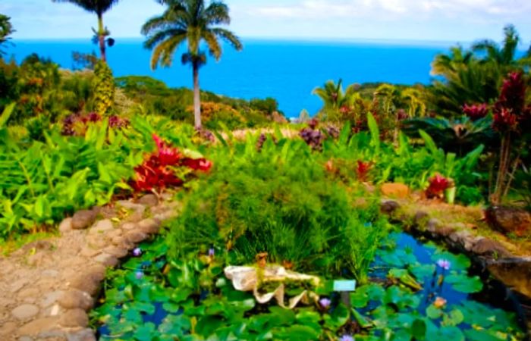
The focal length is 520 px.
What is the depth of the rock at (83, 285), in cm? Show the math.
Opposite edges: (75, 278), (100, 288)
Physical size ≈ 18.7 cm
Size in pixels = √((100 − 75)² + (288 − 278)²) = 27 px
Distance from the camera = focal length × physical size ÷ size in pixels = 520 × 18.7 ÷ 27 = 360.1 cm
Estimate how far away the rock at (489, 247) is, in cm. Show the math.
Opposite edges: (471, 247), (513, 255)
Physical size ≈ 33.6 cm
Size in pixels = √((513 − 471)² + (255 − 247)²) = 43 px
Distance from the camera = focal length × physical size ÷ size in pixels = 520 × 33.6 ÷ 43 = 406.3 cm
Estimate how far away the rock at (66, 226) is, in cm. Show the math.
Opposite edges: (65, 218), (65, 232)
Physical size ≈ 12.2 cm
Size in pixels = 232 − 218 = 14 px
Distance from the camera = focal length × physical size ÷ size in pixels = 520 × 12.2 ÷ 14 = 453.1 cm
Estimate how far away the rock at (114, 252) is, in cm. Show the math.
Opposite edges: (104, 251), (128, 251)
Physical size ≈ 19.2 cm
Size in pixels = 128 − 104 = 24 px
Distance from the camera = focal length × physical size ÷ size in pixels = 520 × 19.2 ÷ 24 = 416.0 cm
